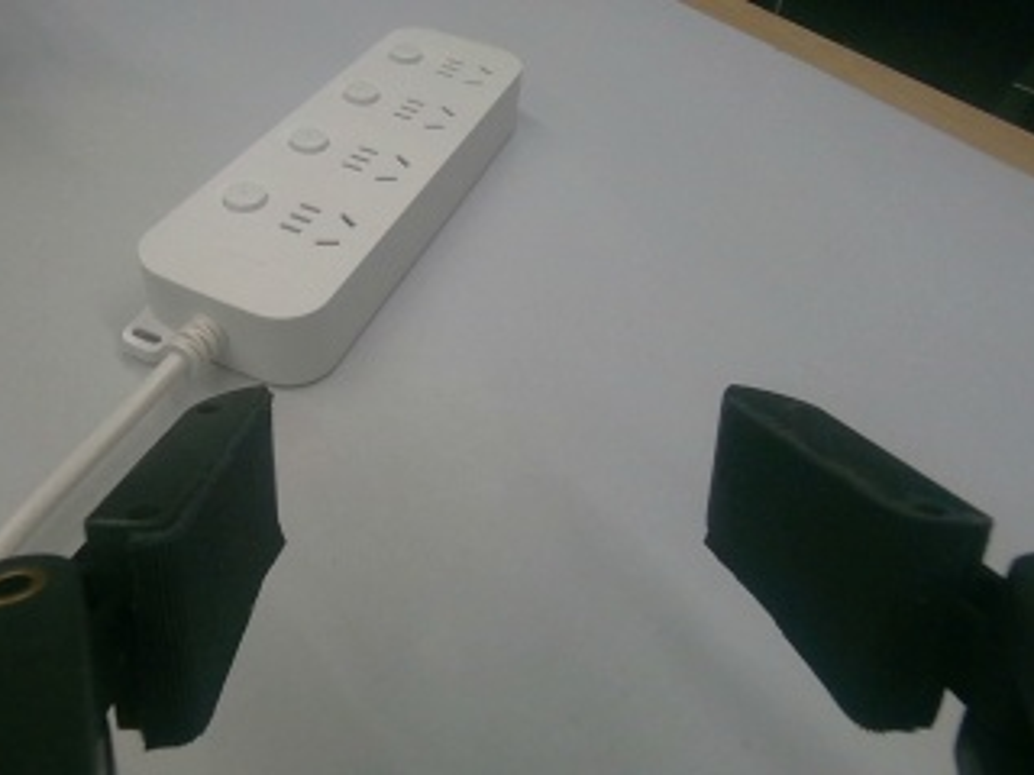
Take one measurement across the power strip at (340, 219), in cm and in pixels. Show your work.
Physical size ~ 7.5 cm
Endpoints: (247, 148), (407, 270)
Apparent size = sqrt((407 - 247)**2 + (270 - 148)**2) = 201 px
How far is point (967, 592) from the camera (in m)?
0.067
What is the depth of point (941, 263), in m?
0.302
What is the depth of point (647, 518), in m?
0.209
